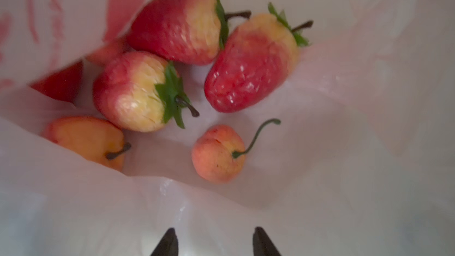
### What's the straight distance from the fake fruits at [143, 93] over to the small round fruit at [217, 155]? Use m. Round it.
0.07

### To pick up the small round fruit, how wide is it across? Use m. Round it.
0.04

